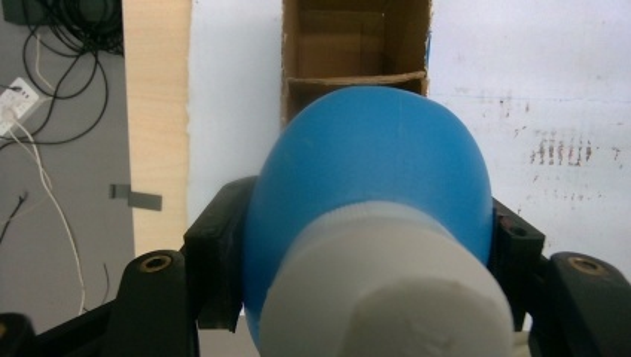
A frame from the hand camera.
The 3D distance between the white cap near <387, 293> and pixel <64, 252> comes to 166.5 cm.
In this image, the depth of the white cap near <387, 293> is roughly 4.7 cm.
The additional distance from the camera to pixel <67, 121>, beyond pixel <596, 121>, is 84.0 cm.
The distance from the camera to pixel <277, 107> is 39.5 cm.
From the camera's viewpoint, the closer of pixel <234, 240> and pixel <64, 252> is pixel <234, 240>.
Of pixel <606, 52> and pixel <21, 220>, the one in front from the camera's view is pixel <606, 52>.
